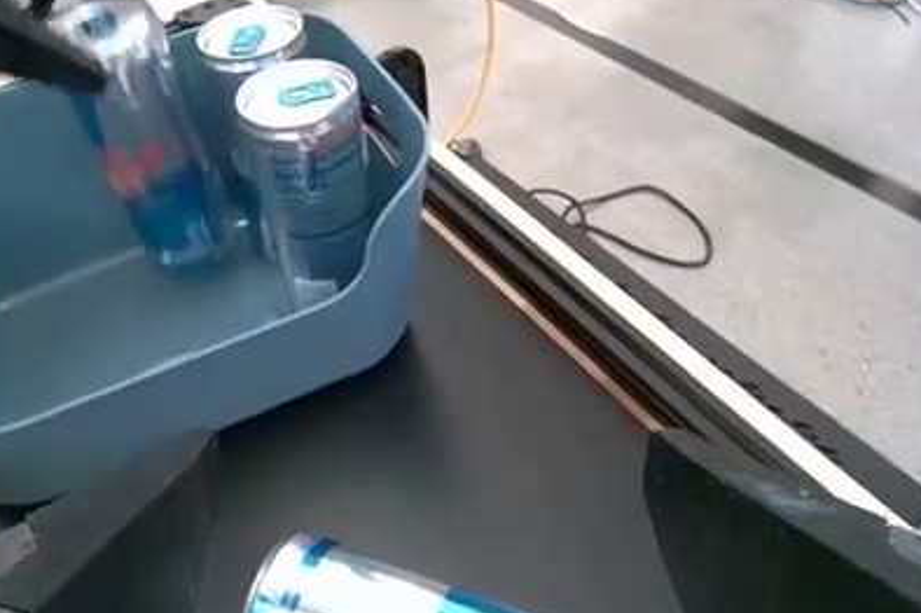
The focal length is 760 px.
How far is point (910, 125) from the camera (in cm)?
173.7
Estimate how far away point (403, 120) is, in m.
0.345
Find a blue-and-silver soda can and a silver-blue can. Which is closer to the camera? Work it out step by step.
Blue-and-silver soda can: at (160, 174), depth ≈ 37.6 cm
Silver-blue can: at (300, 97), depth ≈ 32.6 cm
Comparison: 32.6 < 37.6
Closer: silver-blue can
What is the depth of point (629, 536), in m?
0.323
